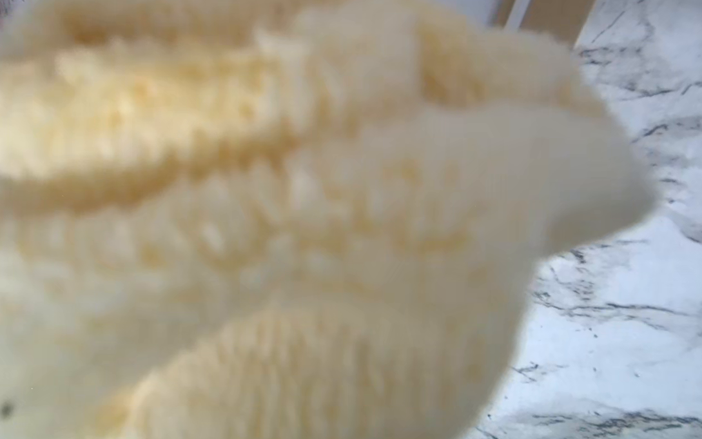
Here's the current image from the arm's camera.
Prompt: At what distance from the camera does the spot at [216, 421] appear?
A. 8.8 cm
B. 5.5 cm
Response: B. 5.5 cm

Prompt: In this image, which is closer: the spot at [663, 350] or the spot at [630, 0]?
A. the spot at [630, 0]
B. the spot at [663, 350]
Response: A. the spot at [630, 0]

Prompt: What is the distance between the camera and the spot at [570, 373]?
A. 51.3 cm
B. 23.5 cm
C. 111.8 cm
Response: B. 23.5 cm

